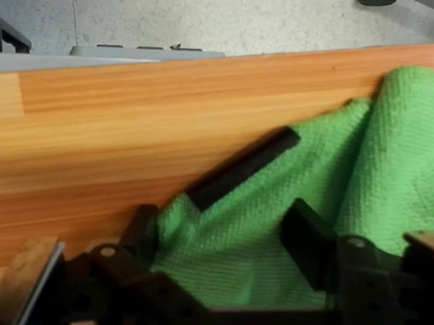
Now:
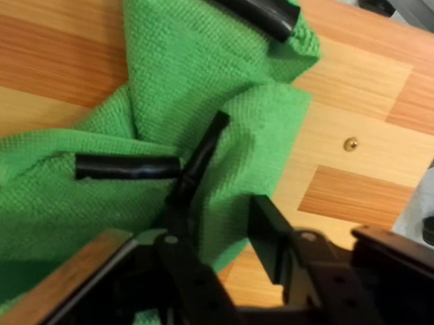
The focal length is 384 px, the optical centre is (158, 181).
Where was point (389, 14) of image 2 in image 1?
[392, 0]
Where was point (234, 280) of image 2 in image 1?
out of view
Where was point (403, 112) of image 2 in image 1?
out of view
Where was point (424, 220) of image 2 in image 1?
out of view
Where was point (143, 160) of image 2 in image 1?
hidden
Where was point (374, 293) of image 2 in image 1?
on the gripper
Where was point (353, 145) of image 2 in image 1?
out of view
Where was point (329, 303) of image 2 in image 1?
on the gripper
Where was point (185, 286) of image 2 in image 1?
on the gripper
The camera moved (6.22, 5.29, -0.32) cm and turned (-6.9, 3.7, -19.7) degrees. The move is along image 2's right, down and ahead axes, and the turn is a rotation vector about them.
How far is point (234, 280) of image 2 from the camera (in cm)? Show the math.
Same point in image 1: out of view, so can't triangulate
Depth by eye ~ 25.0 cm
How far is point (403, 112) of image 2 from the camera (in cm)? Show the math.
Same point in image 1: out of view, so can't triangulate
Depth by eye ~ 21.4 cm
